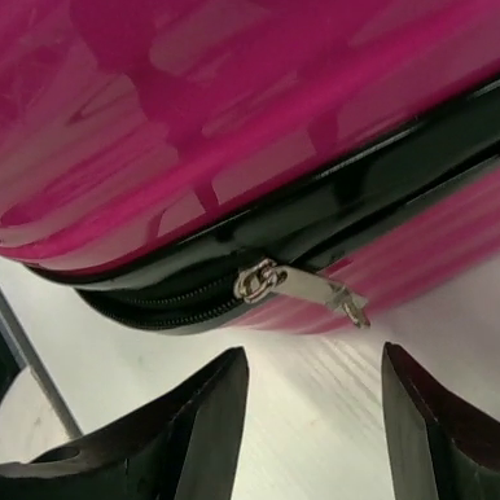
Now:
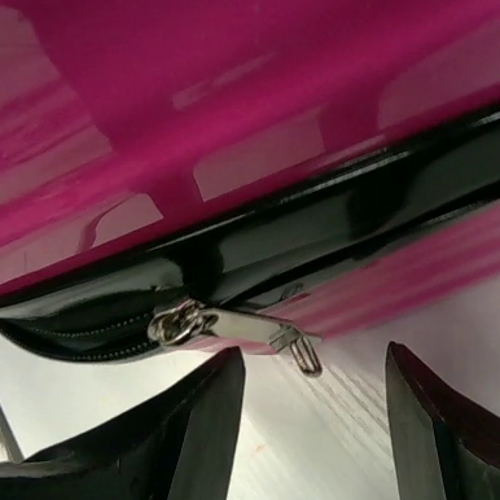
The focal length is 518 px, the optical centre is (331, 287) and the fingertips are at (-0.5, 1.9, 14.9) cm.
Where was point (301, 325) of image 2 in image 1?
[351, 288]
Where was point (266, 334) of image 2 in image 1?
[322, 295]
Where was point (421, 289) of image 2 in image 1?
[451, 258]
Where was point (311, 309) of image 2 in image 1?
[355, 275]
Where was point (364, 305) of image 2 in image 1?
[401, 273]
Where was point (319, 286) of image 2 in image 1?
[356, 253]
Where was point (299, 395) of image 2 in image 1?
[344, 368]
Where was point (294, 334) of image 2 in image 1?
[345, 295]
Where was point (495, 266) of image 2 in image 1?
out of view
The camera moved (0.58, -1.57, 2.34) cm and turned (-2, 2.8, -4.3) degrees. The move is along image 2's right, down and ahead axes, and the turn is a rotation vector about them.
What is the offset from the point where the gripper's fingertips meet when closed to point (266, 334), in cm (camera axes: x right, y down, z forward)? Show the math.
Match in image 1: (322, 295)
Lens distortion: small
Without the rotation = (322, 295) rotated by (2, -2.8, 4.3) degrees = (297, 275)
Disparity in y = 275 − 334 = -59 px
Pixels from centre = 275 − 287 = -12 px
Depth = (focal length × move down − pixels from centre × move ahead) ÷ disparity = (518 × (-1.57) − (-12) × 2.34) ÷ (-59) = (-813.26 − (-28.08)) ÷ (-59) = -785.18 ÷ (-59) = 13.3 cm
Right of the camera = (x − centre x) × depth ÷ focal length = (266 − 331) × 13.3 ÷ 518 = -1.7 cm
Down from the camera = (y − centre y) × depth ÷ focal length = (334 − 287) × 13.3 ÷ 518 = 1.2 cm
From the fingertips = (right, down, depth) − fingertips = (-1.7, 1.2, 13.3) − (-0.5, 1.9, 14.9) = (-1.2, -0.7, -1.6) cm
Between the fingers? maybe
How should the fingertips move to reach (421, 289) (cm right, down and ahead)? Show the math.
Match in image 1: (451, 258)
Lens distortion: small
Without the rotation = (451, 258) rotated by (2, -2.8, 4.3) degrees = (427, 248)
Disparity in y = 248 − 289 = -41 px
Pixels from centre = 248 − 287 = -39 px
Depth = (focal length × move down − pixels from centre × move ahead) ÷ disparity = (518 × (-1.57) − (-39) × 2.34) ÷ (-41) = (-813.26 − (-91.26)) ÷ (-41) = -722 ÷ (-41) = 17.6 cm
Right of the camera = (x − centre x) × depth ÷ focal length = (421 − 331) × 17.6 ÷ 518 = 3.1 cm
Down from the camera = (y − centre y) × depth ÷ focal length = (289 − 287) × 17.6 ÷ 518 = 0.1 cm
From the fingertips = (right, down, depth) − fingertips = (3.1, 0.1, 17.6) − (-0.5, 1.9, 14.9) = (3.6, -1.8, 2.7) cm
Between the fingers? no
